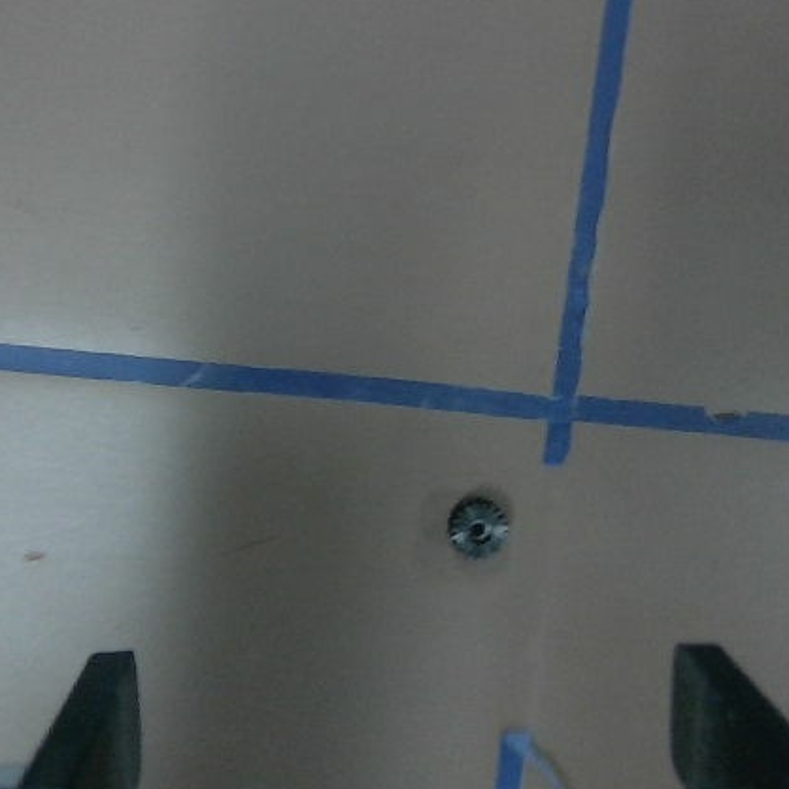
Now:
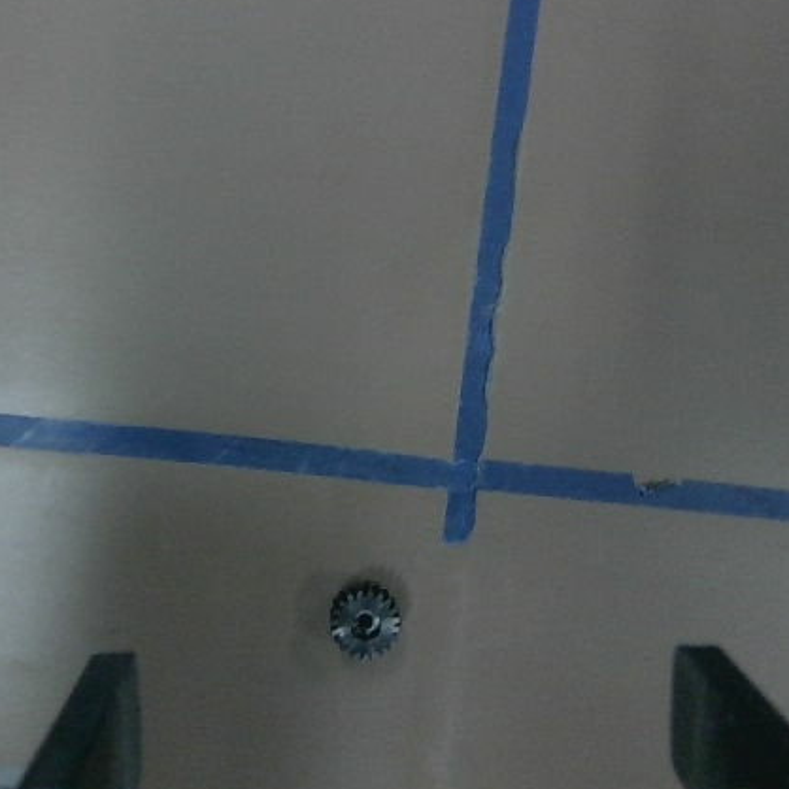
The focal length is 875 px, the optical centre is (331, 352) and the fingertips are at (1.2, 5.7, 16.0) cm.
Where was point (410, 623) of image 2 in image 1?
[515, 531]
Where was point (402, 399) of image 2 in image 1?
[509, 344]
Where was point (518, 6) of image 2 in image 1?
[611, 8]
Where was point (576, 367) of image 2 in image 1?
[659, 317]
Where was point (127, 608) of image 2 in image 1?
[276, 520]
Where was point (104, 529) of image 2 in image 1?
[260, 455]
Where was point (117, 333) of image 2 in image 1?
[267, 289]
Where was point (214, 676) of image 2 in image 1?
[348, 575]
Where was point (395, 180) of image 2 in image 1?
[502, 160]
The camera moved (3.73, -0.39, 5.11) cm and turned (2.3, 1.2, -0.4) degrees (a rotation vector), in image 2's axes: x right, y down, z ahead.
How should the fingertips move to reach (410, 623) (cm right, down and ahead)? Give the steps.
Same point in image 1: (515, 531)
Lens distortion: small
With the camera's turn undone = (515, 531) rotated by (-2.3, -1.2, 0.4) degrees = (496, 568)
Disparity in x = 496 - 410 = 86 px
Pixels from centre = 496 - 331 = 165 px
Depth = (focal length * move right - pixels from centre * move ahead) / disparity = (875 * 3.73 - 165 * 5.11) / 86 = (3263.75 - 843.15) / 86 = 2420.6 / 86 = 28.1 cm
Right of the camera = (x - centre x) * depth / focal length = (410 - 331) * 28.1 / 875 = 2.5 cm
Down from the camera = (y - centre y) * depth / focal length = (623 - 352) * 28.1 / 875 = 8.7 cm
From the fingertips = (right, down, depth) - fingertips = (2.5, 8.7, 28.1) - (1.2, 5.7, 16.0) = (1.3, 3.0, 12.1) cm
Between the fingers? no
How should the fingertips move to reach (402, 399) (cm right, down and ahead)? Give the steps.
Same point in image 1: (509, 344)
Lens distortion: small
With the camera's turn undone = (509, 344) rotated by (-2.3, -1.2, 0.4) degrees = (490, 380)
Disparity in x = 490 - 402 = 88 px
Pixels from centre = 490 - 331 = 159 px
Depth = (focal length * move right - pixels from centre * move ahead) / disparity = (875 * 3.73 - 159 * 5.11) / 88 = (3263.75 - 812.49) / 88 = 2451.26 / 88 = 27.9 cm
Right of the camera = (x - centre x) * depth / focal length = (402 - 331) * 27.9 / 875 = 2.3 cm
Down from the camera = (y - centre y) * depth / focal length = (399 - 352) * 27.9 / 875 = 1.5 cm
From the fingertips = (right, down, depth) - fingertips = (2.3, 1.5, 27.9) - (1.2, 5.7, 16.0) = (1.1, -4.2, 11.9) cm
Between the fingers? no
